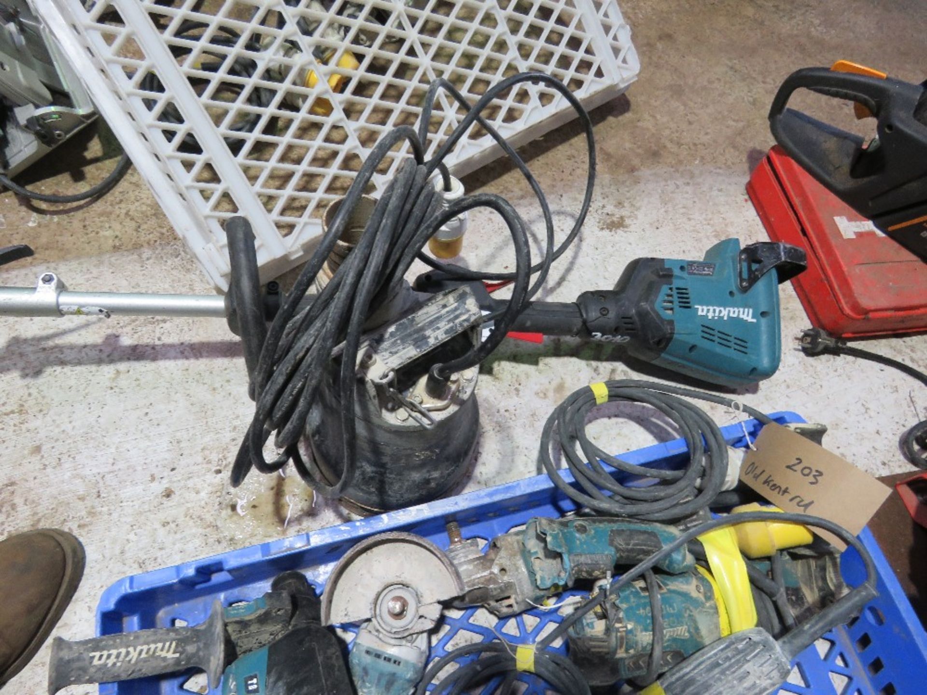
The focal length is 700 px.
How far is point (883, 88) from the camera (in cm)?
61.2
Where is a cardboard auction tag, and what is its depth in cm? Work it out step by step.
Pixel: (811, 480)
Opposite edges: (748, 449), (874, 511)
Size in the image = sqrt((874 - 748)^2 + (511 - 449)^2) = 140 px
True size ≈ 13.6 cm
Depth = focal length * true size / size in the image = 700 * 13.6 / 140 = 68.0 cm
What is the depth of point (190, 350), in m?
0.840
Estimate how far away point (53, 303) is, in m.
0.716
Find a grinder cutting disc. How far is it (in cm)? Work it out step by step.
Pixel: (390, 584)
Opposite edges: (324, 595), (459, 573)
Size in the image = sqrt((459 - 324)^2 + (595 - 573)^2) = 137 px
True size ≈ 12.6 cm
Depth = focal length * true size / size in the image = 700 * 12.6 / 137 = 64.4 cm
